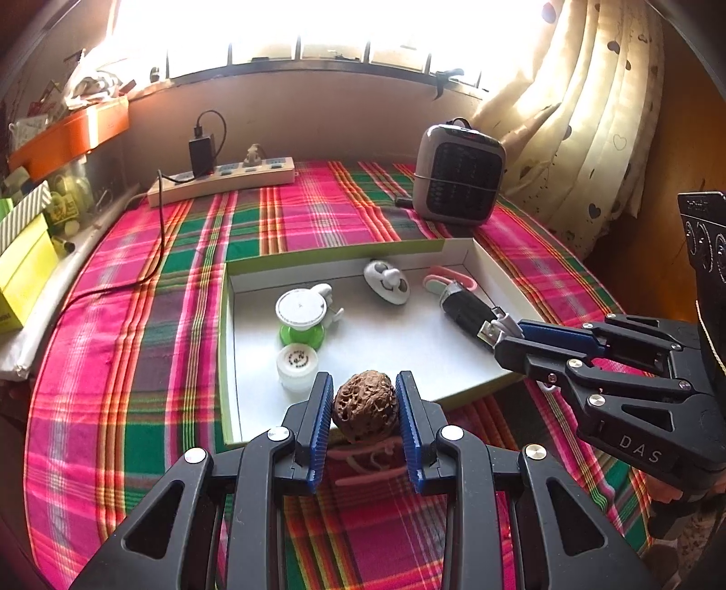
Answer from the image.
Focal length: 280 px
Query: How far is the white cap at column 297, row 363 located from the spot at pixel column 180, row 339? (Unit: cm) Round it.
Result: 11cm
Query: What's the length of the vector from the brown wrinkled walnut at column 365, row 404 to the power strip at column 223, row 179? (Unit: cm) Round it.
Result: 41cm
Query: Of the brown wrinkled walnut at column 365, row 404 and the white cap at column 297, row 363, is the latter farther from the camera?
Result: yes
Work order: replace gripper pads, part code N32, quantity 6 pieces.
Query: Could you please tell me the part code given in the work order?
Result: The part code in the work order is N32.
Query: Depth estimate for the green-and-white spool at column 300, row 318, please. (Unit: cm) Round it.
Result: 18cm
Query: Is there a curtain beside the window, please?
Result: Yes, a pale patterned curtain hangs beside the window.
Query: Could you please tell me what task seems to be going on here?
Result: A gripper is holding a brown, wrinkled, round object near a shallow tray of small items, apparently to pick it up or put it down.
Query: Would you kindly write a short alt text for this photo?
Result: Black gripper jaws and a shallow white tray of small items over a colourful plaid tablecloth, with a bright window behind.
